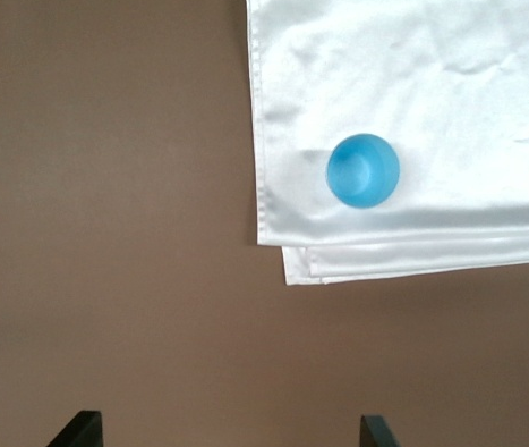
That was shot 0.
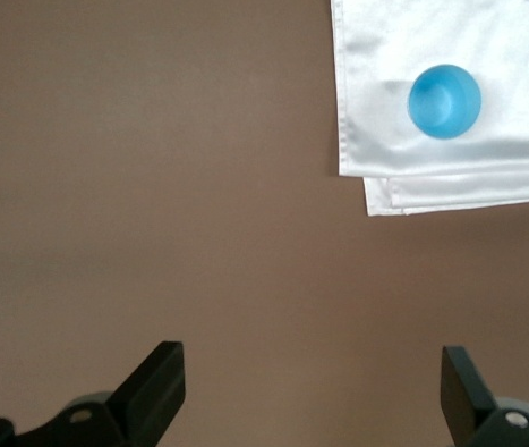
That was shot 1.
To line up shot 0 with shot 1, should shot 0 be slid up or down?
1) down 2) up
2
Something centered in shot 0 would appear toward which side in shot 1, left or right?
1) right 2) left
1
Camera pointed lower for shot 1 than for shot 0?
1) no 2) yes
2
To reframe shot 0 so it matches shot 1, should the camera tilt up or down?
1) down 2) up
1
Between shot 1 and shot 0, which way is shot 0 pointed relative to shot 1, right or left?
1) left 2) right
2
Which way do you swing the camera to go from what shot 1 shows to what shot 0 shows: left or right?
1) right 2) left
1
